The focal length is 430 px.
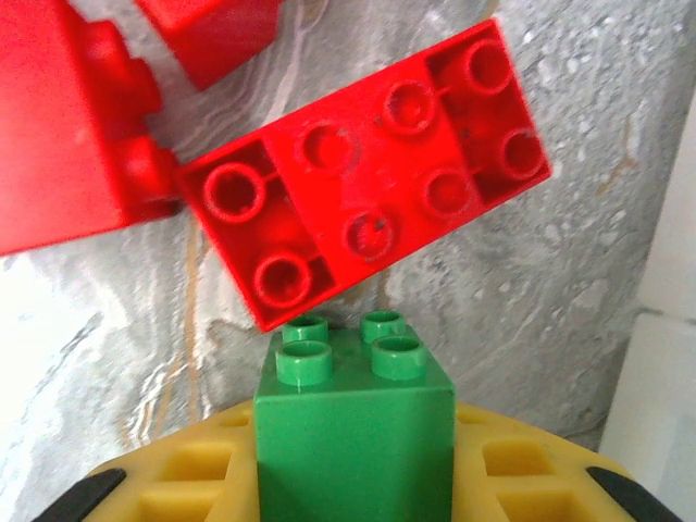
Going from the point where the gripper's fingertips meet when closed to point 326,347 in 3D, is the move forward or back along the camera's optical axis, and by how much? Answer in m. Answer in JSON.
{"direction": "back", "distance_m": 0.021}

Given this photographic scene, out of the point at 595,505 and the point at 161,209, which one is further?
the point at 161,209

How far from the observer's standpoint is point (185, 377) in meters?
0.092

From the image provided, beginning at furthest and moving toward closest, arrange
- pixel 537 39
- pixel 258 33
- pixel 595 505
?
pixel 537 39, pixel 258 33, pixel 595 505

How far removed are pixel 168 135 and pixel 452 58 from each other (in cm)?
5.7

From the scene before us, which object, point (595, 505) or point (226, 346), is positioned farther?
point (226, 346)

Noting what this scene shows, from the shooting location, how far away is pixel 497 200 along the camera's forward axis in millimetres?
79

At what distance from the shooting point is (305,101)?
8.9cm

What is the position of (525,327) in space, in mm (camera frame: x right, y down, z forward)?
(45, 17, 108)

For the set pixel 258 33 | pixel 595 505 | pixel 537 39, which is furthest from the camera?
pixel 537 39

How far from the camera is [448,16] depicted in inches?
3.65

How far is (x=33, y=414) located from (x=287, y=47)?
92 millimetres

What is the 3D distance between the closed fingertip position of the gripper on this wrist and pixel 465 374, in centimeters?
3.2

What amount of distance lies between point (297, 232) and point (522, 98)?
49 mm

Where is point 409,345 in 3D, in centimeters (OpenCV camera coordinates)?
(1.1, 1.5, 7.5)

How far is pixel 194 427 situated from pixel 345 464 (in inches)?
1.14

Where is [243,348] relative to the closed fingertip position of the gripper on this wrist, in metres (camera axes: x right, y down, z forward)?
(-0.024, -0.016, 0.000)

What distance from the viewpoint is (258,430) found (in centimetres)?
6.3

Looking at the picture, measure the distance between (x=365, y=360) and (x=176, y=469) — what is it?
35 millimetres

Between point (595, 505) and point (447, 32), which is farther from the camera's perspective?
point (447, 32)

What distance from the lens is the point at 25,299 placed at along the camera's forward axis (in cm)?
8.3

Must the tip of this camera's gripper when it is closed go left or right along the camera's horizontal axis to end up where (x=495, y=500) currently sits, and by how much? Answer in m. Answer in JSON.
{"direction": "right", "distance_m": 0.018}

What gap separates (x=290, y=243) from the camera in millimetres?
75

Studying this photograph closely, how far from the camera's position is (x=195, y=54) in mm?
65

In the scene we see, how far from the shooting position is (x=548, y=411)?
11.3 centimetres

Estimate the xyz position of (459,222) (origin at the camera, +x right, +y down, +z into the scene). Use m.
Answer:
(0.020, -0.007, 0.079)

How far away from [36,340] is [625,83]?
0.479 feet
